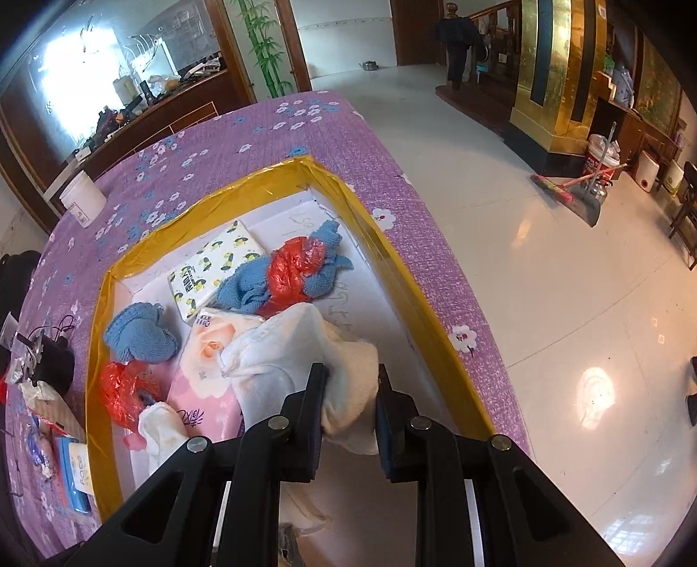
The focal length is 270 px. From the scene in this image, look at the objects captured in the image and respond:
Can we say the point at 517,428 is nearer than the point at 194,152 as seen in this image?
Yes

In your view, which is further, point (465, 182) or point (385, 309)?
point (465, 182)

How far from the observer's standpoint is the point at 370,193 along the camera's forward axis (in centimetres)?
22.0

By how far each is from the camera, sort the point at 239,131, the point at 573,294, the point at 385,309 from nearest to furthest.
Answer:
the point at 385,309
the point at 239,131
the point at 573,294

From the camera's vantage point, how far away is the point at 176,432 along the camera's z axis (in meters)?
0.11

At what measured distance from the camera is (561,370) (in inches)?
29.98

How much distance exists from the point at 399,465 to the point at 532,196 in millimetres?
1729

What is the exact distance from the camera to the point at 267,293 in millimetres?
146

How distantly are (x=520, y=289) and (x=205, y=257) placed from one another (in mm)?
1152

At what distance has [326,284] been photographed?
0.505 ft

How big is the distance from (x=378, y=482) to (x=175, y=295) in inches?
6.87

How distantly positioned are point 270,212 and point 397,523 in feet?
0.76

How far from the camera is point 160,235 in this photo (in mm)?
191

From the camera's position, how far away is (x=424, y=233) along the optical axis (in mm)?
192

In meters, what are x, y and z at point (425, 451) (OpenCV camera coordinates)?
(0.023, 0.042, 0.064)

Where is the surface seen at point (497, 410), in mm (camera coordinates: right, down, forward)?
(84, 60, 121)

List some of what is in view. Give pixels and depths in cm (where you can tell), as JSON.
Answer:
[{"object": "patterned tissue pack", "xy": [217, 266], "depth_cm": 16.6}, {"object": "white jar", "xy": [83, 198]}, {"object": "tray", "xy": [404, 283], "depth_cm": 11.9}, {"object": "white cloth", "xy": [300, 349], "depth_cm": 11.0}]

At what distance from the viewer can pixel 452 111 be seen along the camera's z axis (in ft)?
6.17
